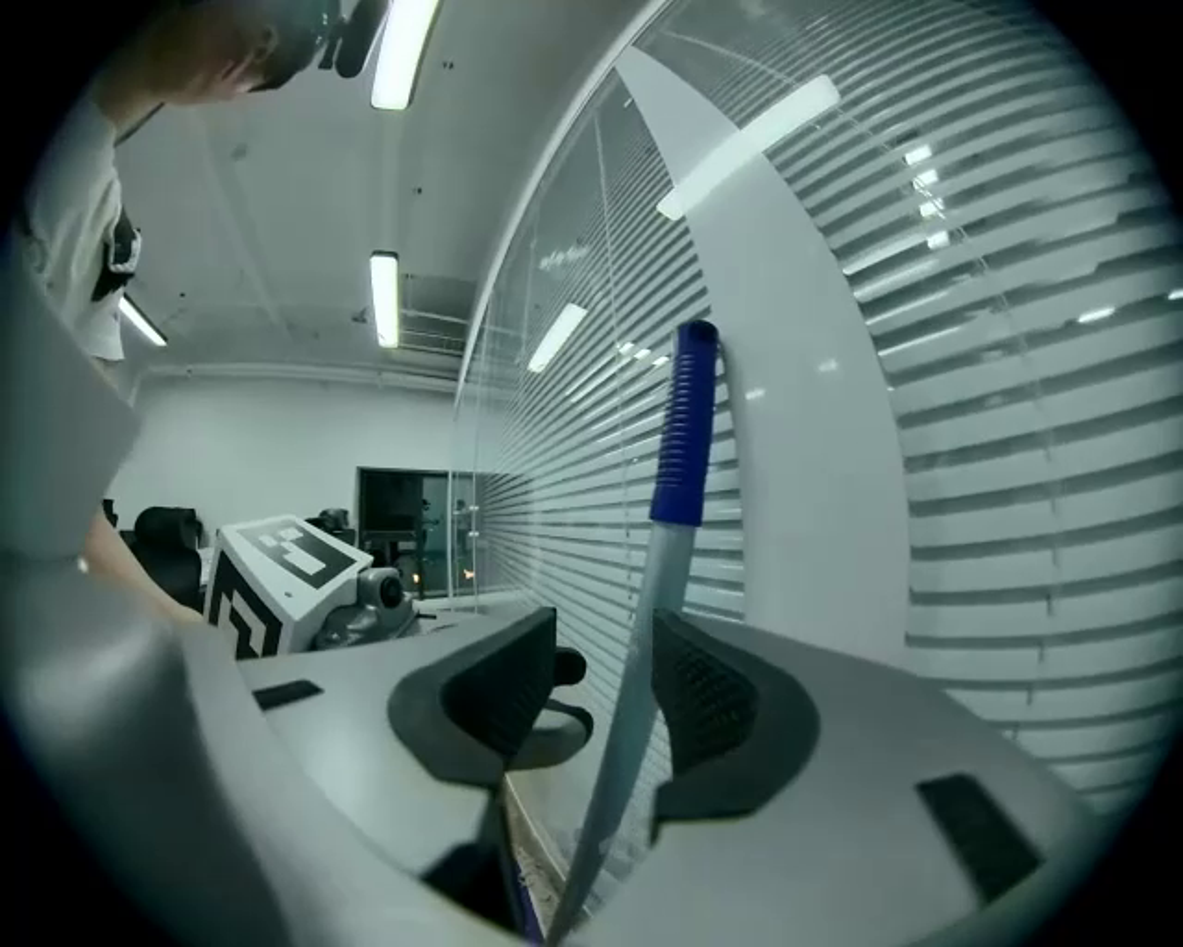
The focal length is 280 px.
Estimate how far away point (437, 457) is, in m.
3.41
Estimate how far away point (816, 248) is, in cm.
11.5
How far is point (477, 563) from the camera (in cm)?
107.2
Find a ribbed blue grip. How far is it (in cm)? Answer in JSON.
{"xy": [684, 459], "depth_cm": 14.1}
